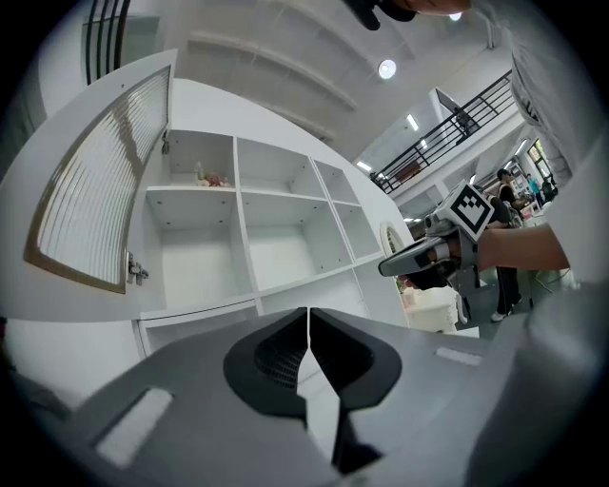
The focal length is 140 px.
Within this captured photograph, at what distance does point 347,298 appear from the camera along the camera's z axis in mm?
777

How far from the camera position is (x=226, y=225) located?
541mm

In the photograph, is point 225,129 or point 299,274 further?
point 225,129

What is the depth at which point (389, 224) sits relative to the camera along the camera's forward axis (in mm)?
1484

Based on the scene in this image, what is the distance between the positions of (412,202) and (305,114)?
3955mm

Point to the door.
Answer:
(95,199)

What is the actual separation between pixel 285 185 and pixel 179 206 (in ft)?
2.064

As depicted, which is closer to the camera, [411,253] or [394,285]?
[411,253]

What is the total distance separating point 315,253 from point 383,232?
968 mm

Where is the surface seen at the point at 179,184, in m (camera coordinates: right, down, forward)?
(-0.563, -0.255, 0.491)

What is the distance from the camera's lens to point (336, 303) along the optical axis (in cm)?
71.9

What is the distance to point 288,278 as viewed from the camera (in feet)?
2.098

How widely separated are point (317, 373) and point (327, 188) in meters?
1.074

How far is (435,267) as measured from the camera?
17.1cm

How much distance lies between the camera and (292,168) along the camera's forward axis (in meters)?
0.777

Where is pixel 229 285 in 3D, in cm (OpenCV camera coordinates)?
(-27.9, 16.4, 47.8)

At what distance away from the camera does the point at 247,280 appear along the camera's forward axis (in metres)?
0.344

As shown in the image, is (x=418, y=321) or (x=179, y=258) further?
(x=418, y=321)
